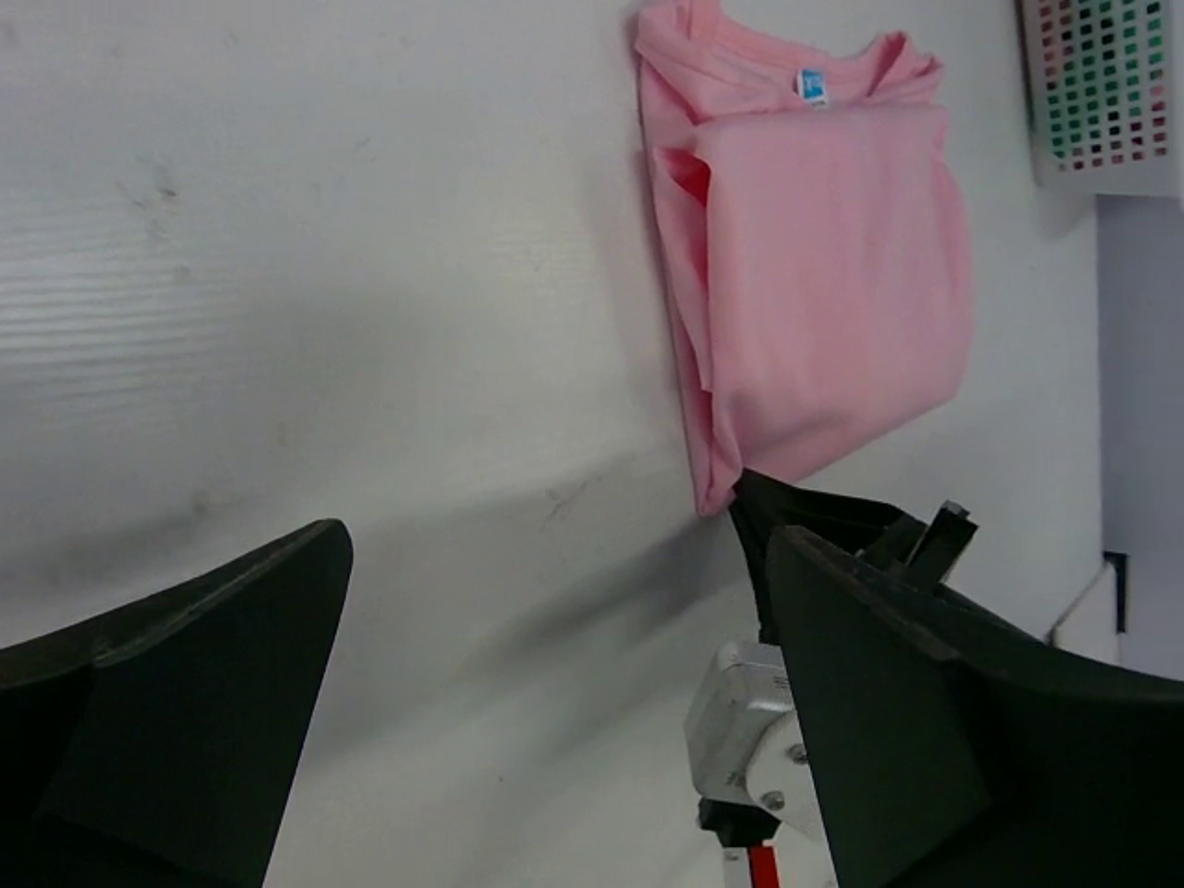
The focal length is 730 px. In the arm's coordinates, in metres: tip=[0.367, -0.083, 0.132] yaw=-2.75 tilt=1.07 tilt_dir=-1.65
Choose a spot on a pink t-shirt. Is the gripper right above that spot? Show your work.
Pink t-shirt: pixel (811, 217)
Going straight down, the gripper lands at: (352, 511)
Gap right in the picture ≈ 0.194 m
Gap up in the picture ≈ 0.129 m
Picture right, in the arm's axes = (cos(yaw), sin(yaw)) = (cos(-2.75), sin(-2.75)) = (-0.924, -0.382)
Picture up, in the arm's axes = (-sin(yaw), cos(yaw)) = (0.382, -0.924)
Move = gap right * picture right + gap up * picture up = 0.194 * (-0.924, -0.382) + 0.129 * (0.382, -0.924) = (-0.130, -0.193) m
New position = tip + move = (0.367, -0.083) + (-0.130, -0.193) = (0.237, -0.276) m
Distance to move = sqrt((-0.130)^2 + (-0.193)^2) = 0.233 m
Lined up (within 0.02 m)? 0.233 >= 0.02, so no
